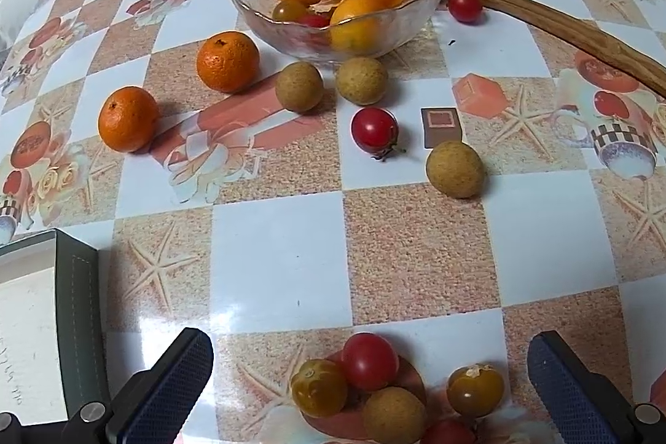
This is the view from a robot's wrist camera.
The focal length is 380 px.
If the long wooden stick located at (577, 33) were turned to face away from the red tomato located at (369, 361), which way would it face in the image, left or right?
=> right
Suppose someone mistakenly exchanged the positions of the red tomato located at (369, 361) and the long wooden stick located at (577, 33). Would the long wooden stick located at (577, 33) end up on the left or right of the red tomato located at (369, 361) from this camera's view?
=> left
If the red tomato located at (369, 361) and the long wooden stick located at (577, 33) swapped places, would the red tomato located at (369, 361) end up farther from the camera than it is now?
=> yes
